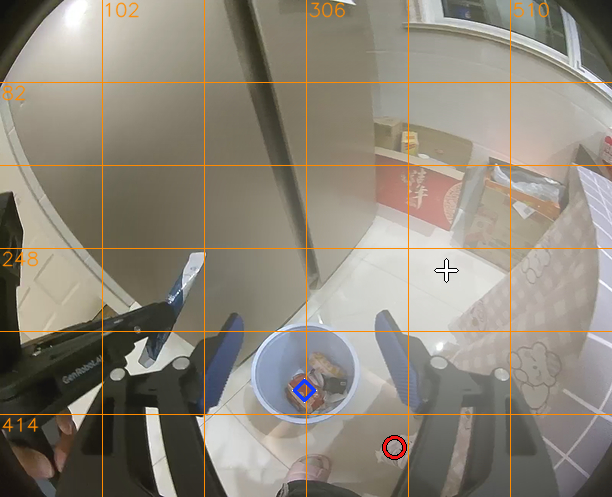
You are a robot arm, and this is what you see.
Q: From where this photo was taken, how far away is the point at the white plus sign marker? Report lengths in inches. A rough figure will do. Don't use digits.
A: thirty-four inches
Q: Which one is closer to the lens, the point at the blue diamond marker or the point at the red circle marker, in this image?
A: the point at the red circle marker
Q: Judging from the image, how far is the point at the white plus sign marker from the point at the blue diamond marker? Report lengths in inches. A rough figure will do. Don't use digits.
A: twenty-nine inches
